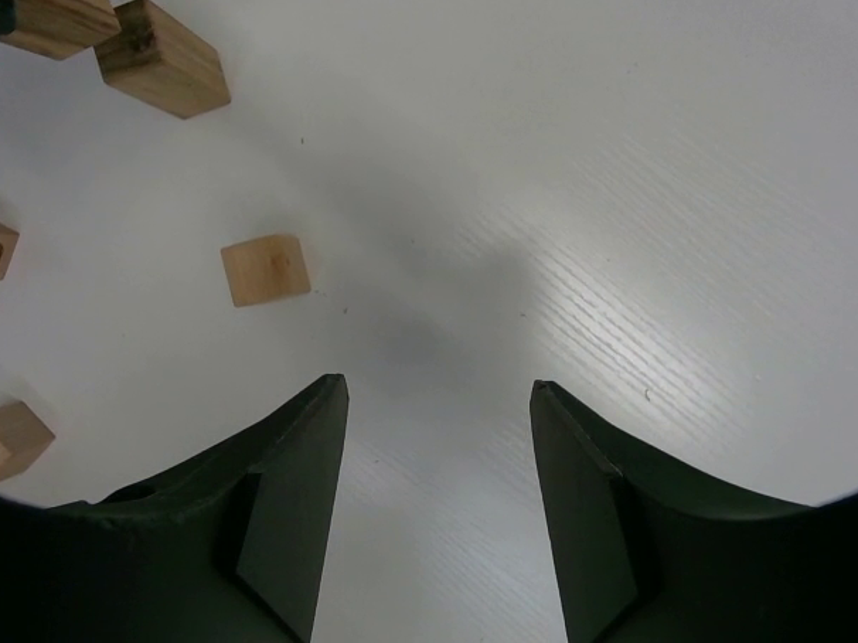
- Treated as a south-up map, would the long streaked wood block near column 64, row 13 lie to the north of the lettered wooden cube near column 14, row 434?
- no
- Hit the lettered wooden cube near column 14, row 434 sideways toward the farthest side edge of the frame. Which way is that, right or left?
- right
- If the gripper visits the lettered wooden cube near column 14, row 434 and then comes home, is the homeward part of the trip rightward as seen from the wrist camera?
- yes
- Of the lettered wooden cube near column 14, row 434 and the long streaked wood block near column 64, row 13, is the lettered wooden cube near column 14, row 434 the one that isn't nearer the camera?
- yes
